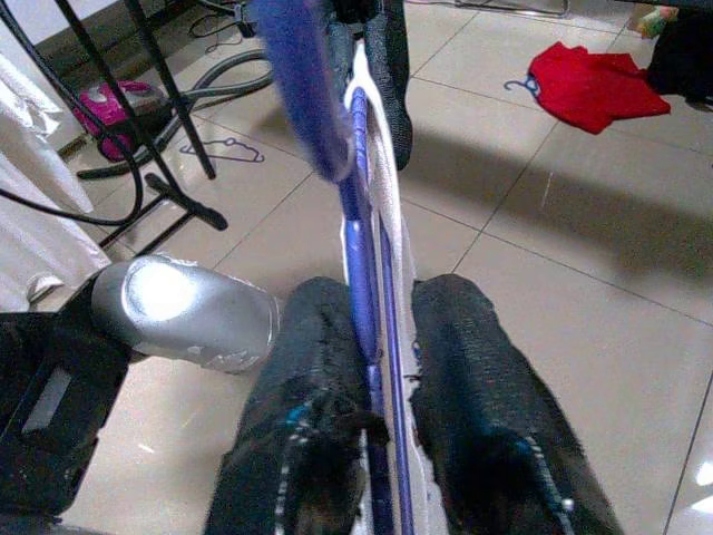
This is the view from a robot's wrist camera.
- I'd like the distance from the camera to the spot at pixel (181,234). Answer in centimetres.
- 135.3 centimetres
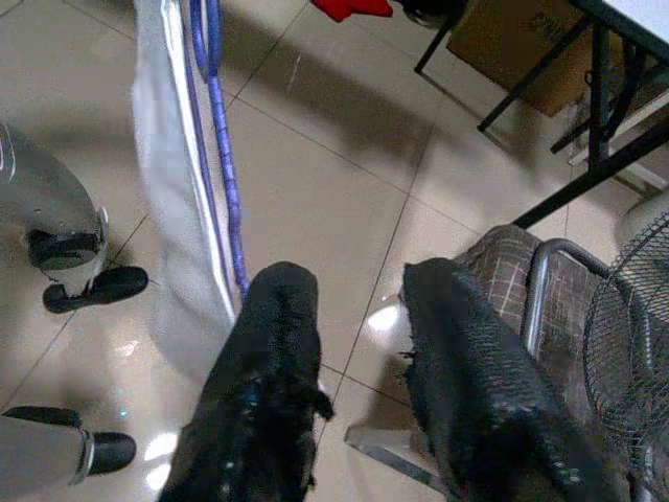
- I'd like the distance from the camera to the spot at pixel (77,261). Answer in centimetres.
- 55.6 centimetres
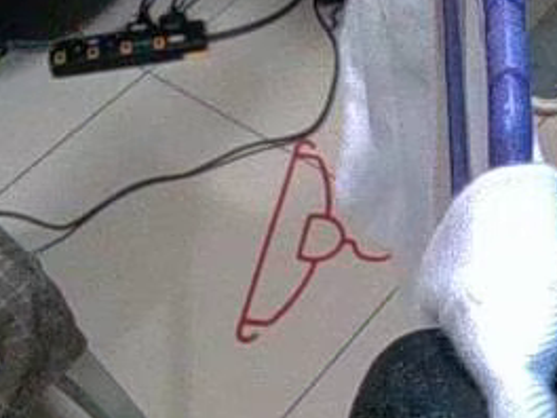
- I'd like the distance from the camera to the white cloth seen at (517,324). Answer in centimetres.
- 6.8 centimetres
